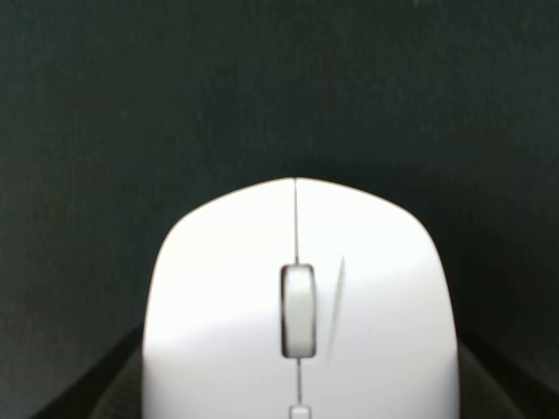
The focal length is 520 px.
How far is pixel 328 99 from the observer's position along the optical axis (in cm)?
10.9

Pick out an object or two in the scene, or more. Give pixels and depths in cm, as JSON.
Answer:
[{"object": "grey scroll wheel", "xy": [297, 311], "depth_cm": 9.2}]

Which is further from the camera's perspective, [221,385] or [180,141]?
[180,141]

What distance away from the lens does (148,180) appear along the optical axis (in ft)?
0.37

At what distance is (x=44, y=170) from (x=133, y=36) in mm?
34

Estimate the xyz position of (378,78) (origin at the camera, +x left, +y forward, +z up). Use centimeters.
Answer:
(-2.1, 10.8, 2.8)

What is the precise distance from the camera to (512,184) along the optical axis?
112 mm

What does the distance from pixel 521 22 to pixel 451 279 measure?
0.180 ft

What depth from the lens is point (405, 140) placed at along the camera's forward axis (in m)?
0.11

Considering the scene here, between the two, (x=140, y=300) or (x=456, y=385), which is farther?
(x=140, y=300)

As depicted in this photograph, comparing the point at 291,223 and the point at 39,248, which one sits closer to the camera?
the point at 291,223

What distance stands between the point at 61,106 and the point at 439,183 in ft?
0.27

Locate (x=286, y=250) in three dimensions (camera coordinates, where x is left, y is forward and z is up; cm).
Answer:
(-0.2, 9.4, -0.7)

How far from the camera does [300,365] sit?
0.09 m

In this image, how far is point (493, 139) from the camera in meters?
0.11

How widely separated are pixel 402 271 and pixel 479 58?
0.157 ft

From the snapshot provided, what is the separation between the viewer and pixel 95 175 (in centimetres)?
11.2

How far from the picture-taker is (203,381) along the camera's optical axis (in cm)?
9.1
